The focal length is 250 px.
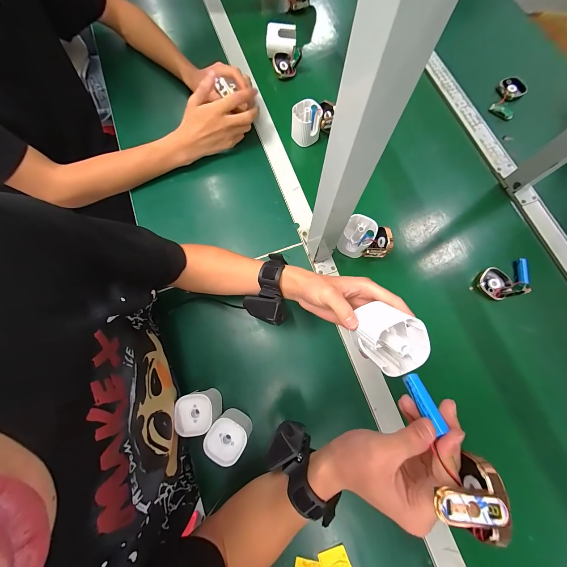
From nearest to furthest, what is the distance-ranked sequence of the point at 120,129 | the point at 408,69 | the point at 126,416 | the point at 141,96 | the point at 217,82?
the point at 408,69, the point at 126,416, the point at 217,82, the point at 141,96, the point at 120,129

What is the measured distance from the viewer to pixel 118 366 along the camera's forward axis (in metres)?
0.250

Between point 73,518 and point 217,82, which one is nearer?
point 73,518

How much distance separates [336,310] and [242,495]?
278mm

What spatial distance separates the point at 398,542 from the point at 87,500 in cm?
42.2

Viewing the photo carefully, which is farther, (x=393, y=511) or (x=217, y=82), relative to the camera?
(x=217, y=82)

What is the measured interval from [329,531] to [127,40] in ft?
3.606

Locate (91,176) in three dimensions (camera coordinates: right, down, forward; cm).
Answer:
(-37.0, -20.7, 49.2)

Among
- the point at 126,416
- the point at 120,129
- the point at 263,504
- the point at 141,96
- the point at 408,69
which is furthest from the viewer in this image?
the point at 120,129

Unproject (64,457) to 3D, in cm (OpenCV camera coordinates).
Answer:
(-15.6, 12.3, 18.1)

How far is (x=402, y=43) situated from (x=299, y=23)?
2.656 feet

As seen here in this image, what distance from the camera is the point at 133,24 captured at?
22.72 inches

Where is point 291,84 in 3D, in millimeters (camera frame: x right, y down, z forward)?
(20, -506, 648)

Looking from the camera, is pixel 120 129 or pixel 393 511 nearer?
pixel 393 511

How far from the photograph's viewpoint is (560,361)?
1.595ft

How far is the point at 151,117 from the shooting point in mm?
825

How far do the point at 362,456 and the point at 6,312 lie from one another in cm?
30.1

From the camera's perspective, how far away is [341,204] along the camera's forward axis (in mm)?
295

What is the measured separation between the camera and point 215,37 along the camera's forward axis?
0.761 m

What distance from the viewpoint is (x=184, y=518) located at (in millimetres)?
326

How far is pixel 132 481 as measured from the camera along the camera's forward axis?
234 mm

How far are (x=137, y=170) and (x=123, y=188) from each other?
4.9 centimetres

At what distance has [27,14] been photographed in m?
0.497
